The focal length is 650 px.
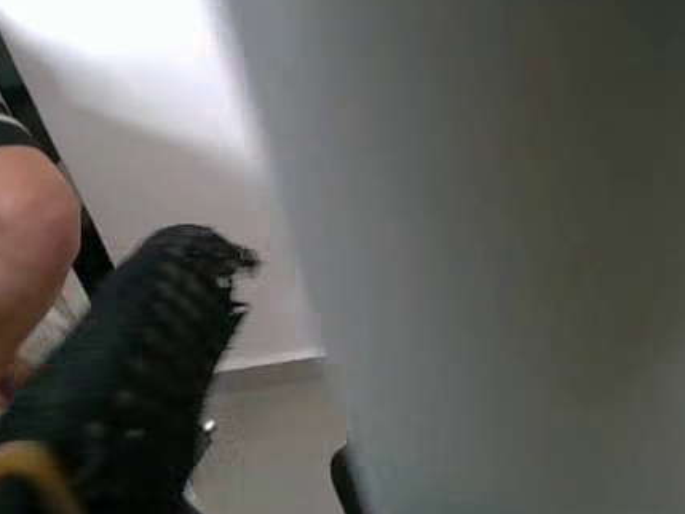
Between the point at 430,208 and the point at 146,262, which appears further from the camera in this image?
the point at 146,262

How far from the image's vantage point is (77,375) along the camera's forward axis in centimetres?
7.6

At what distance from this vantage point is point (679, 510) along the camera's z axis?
0.066 meters

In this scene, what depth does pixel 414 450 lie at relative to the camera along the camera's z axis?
6.4 cm

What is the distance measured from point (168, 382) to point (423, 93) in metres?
0.053

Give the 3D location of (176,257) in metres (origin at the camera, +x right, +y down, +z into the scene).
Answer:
(-0.025, 0.000, 0.096)

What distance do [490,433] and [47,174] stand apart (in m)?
0.884

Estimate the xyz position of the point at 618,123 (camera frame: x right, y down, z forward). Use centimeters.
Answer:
(2.0, -0.9, 4.4)

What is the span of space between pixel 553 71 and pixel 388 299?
23 mm

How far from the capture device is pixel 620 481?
0.207 feet

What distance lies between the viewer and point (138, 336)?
8.3cm

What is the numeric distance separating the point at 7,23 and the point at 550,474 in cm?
102.8

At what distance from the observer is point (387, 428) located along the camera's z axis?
6.4 centimetres

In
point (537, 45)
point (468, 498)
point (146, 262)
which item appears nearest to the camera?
point (537, 45)

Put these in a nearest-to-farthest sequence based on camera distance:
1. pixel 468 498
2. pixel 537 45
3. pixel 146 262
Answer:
pixel 537 45 < pixel 468 498 < pixel 146 262

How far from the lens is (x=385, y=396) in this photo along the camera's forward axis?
62 millimetres

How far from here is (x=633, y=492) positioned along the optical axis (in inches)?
2.52

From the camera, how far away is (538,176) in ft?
0.153

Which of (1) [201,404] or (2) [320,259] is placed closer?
(2) [320,259]

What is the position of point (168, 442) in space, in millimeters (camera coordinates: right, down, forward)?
(-21, 22, 78)

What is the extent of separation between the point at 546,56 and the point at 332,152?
0.017m
